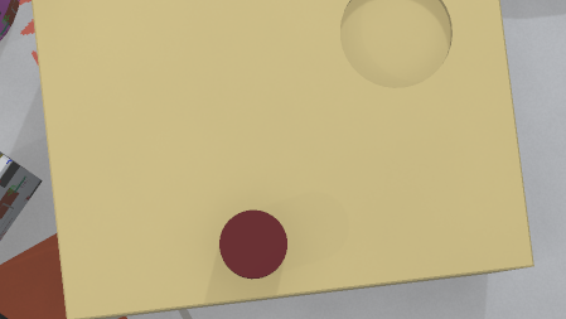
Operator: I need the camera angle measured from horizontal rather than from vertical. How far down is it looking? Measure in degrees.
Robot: 84°.
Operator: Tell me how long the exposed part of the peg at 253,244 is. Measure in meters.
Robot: 0.009 m.
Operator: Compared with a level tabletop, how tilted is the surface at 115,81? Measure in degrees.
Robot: 0°.
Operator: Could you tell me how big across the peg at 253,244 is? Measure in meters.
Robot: 0.019 m.
